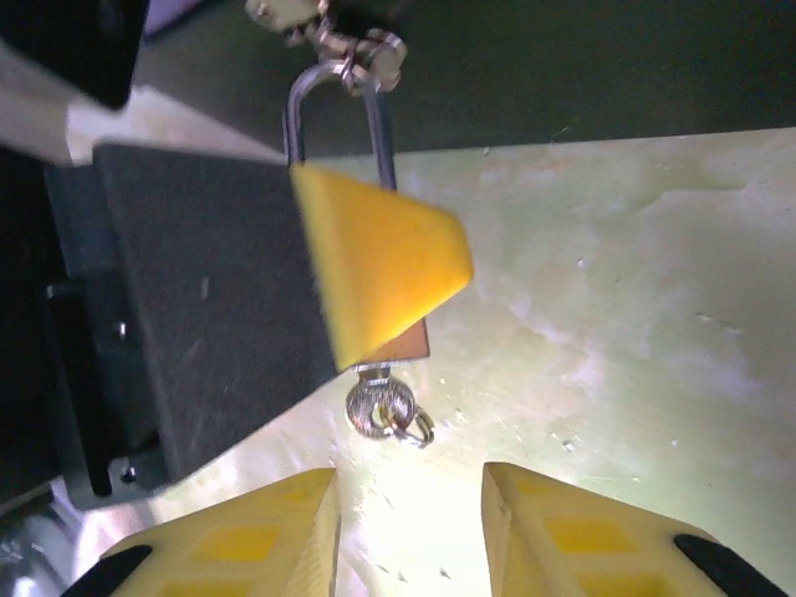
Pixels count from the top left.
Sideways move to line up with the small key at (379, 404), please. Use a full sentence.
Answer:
The arm's lateral step to align the jaws with the small key at (379, 404) is 7 mm left.
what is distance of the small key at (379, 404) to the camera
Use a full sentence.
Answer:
The small key at (379, 404) has a depth from the camera of 110 mm.
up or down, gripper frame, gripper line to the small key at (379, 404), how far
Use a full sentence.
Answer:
The up/down offset of the small key at (379, 404) from the tool axis, in the tool frame, is 4 mm up.
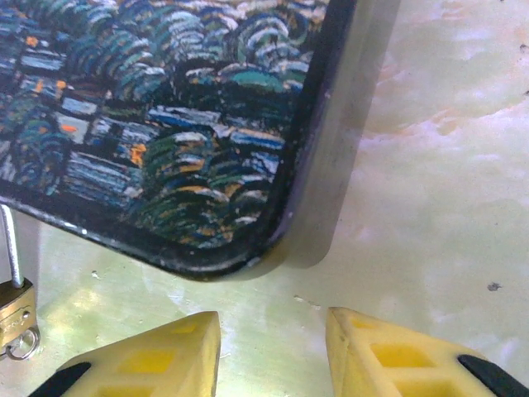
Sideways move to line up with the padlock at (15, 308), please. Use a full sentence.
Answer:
The arm's lateral step to align the jaws with the padlock at (15, 308) is 110 mm left.
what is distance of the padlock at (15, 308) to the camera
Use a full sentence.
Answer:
The padlock at (15, 308) has a depth from the camera of 137 mm.
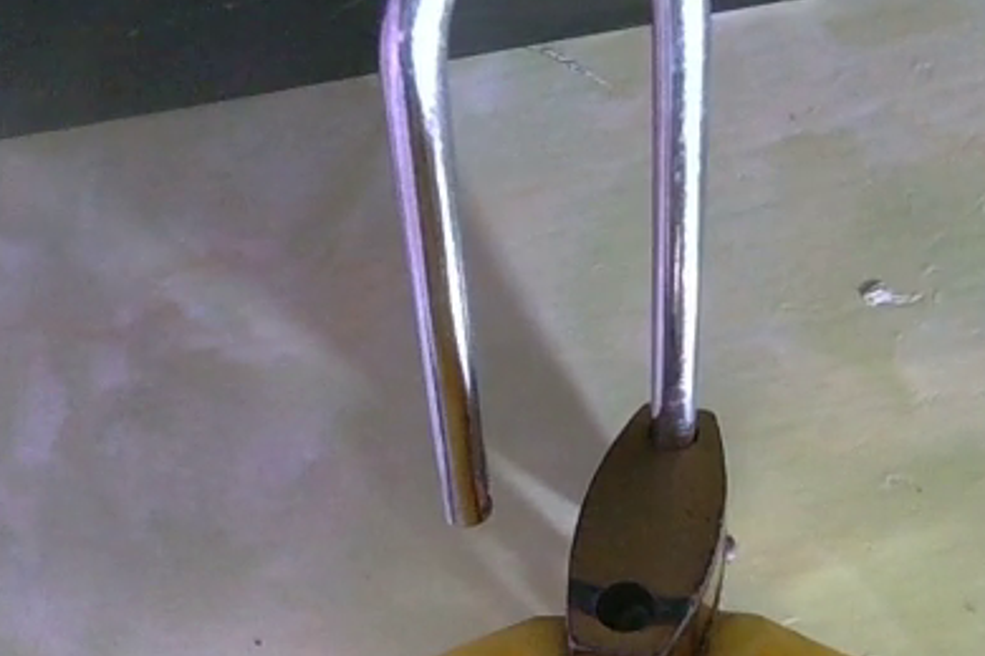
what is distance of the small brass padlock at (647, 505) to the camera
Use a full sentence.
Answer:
The small brass padlock at (647, 505) has a depth from the camera of 89 mm.
